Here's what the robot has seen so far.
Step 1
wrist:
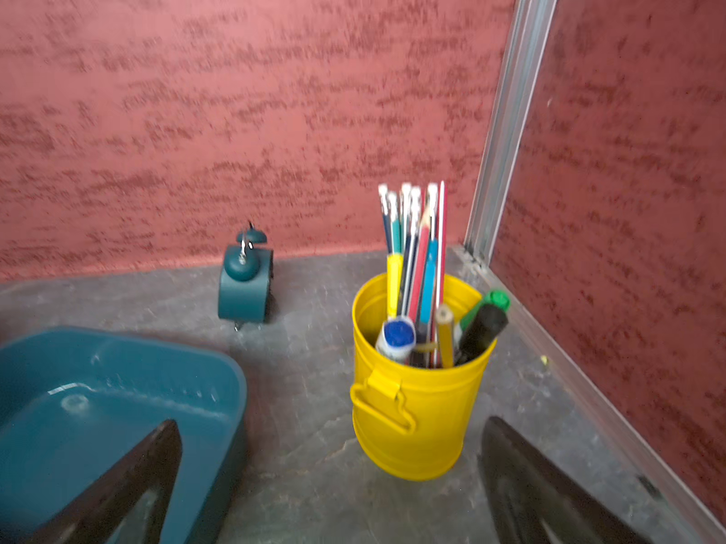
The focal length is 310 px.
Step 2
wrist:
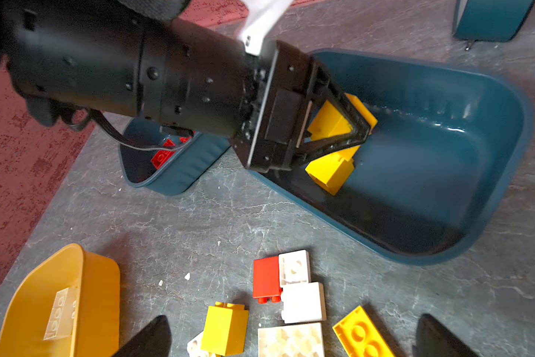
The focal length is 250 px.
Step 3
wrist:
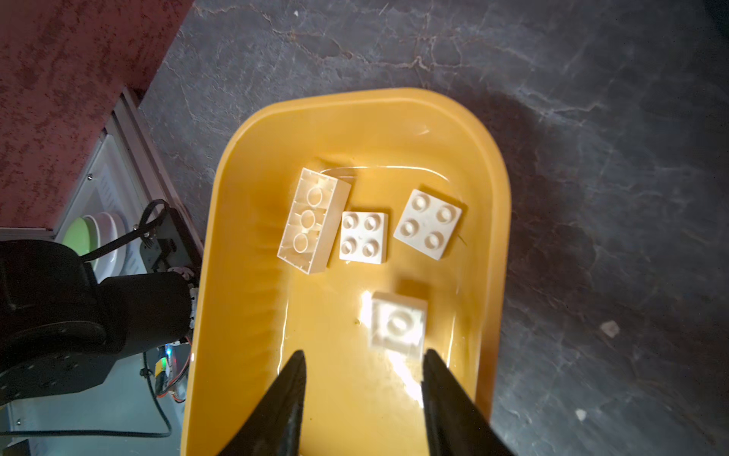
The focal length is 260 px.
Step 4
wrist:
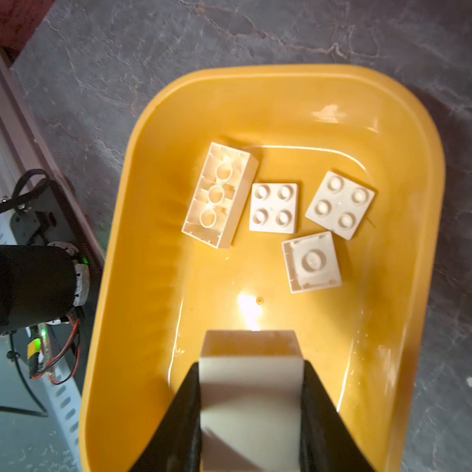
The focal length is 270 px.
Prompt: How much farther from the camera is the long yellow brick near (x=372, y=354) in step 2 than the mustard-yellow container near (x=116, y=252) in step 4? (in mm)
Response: 48 millimetres

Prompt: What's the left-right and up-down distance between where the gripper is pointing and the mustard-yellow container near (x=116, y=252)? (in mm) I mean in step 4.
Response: 75 millimetres left / 3 millimetres up

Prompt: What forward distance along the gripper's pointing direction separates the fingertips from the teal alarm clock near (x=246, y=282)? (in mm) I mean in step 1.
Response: 224 millimetres

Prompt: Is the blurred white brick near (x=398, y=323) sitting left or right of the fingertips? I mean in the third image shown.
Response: Right

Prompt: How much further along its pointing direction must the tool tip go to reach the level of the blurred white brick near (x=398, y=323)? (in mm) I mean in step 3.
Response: 48 millimetres

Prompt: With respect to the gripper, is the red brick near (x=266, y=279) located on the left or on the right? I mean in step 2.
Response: Left

